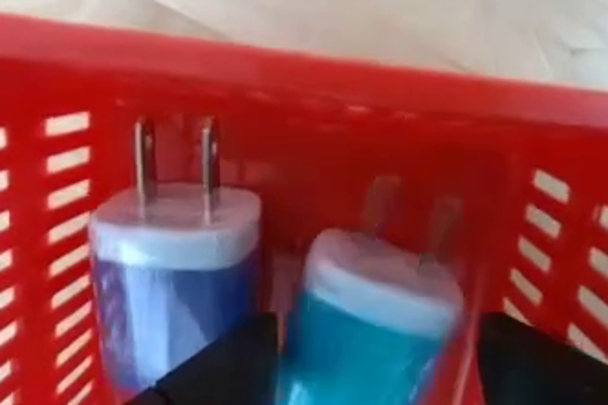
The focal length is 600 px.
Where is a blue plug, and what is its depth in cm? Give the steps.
Pixel: (171, 275)
Edges: (92, 262), (257, 262)
Apparent span = 257 - 92 = 165 px
Physical span ≈ 2.9 cm
Depth = focal length × physical span / apparent span = 600 × 2.9 / 165 = 10.5 cm
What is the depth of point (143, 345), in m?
0.11
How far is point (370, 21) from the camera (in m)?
0.12
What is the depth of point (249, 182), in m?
0.13
